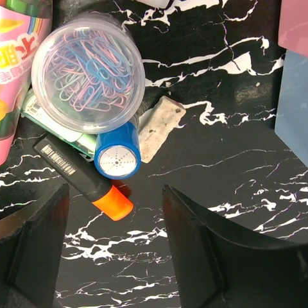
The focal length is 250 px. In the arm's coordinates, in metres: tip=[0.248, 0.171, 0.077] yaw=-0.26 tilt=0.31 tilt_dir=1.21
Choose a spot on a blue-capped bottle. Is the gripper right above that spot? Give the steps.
Blue-capped bottle: at (117, 158)
Where the gripper would land: (113, 182)
Offset right in the picture ~ 0.002 m
Offset up in the picture ~ 0.018 m
Picture right, in the arm's axes = (cos(yaw), sin(yaw)) = (cos(-0.26), sin(-0.26)) = (0.966, -0.257)
Picture up, in the arm's axes = (-sin(yaw), cos(yaw)) = (0.257, 0.966)
Move = offset right * picture right + offset up * picture up = 0.002 * (0.966, -0.257) + 0.018 * (0.257, 0.966) = (0.007, 0.017) m
Goal = tip + move = (0.248, 0.171) + (0.007, 0.017) = (0.255, 0.188) m
Distance to move = sqrt(0.007**2 + 0.017**2) = 0.018 m
Lined up (within 0.02 m)? 0.018 < 0.02, so yes
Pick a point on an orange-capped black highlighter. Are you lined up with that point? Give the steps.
Orange-capped black highlighter: at (85, 180)
Where the gripper would land: (113, 182)
Offset right in the picture ~ -0.024 m
Offset up in the picture ~ -0.035 m
Picture right, in the arm's axes = (cos(yaw), sin(yaw)) = (cos(-0.26), sin(-0.26)) = (0.966, -0.257)
Picture up, in the arm's axes = (-sin(yaw), cos(yaw)) = (0.257, 0.966)
Move = offset right * picture right + offset up * picture up = -0.024 * (0.966, -0.257) + (-0.035) * (0.257, 0.966) = (-0.032, -0.028) m
Goal = tip + move = (0.248, 0.171) + (-0.032, -0.028) = (0.216, 0.143) m
Distance to move = sqrt((-0.032)**2 + (-0.028)**2) = 0.043 m
Lined up (within 0.02 m)? 0.043 >= 0.02, so no
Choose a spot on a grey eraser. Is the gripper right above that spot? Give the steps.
Grey eraser: at (160, 129)
Where the gripper would land: (113, 182)
Offset right in the picture ~ 0.036 m
Offset up in the picture ~ 0.011 m
Picture right, in the arm's axes = (cos(yaw), sin(yaw)) = (cos(-0.26), sin(-0.26)) = (0.966, -0.257)
Picture up, in the arm's axes = (-sin(yaw), cos(yaw)) = (0.257, 0.966)
Move = offset right * picture right + offset up * picture up = 0.036 * (0.966, -0.257) + 0.011 * (0.257, 0.966) = (0.038, 0.001) m
Goal = tip + move = (0.248, 0.171) + (0.038, 0.001) = (0.286, 0.172) m
Distance to move = sqrt(0.038**2 + 0.001**2) = 0.038 m
Lined up (within 0.02 m)? 0.038 >= 0.02, so no
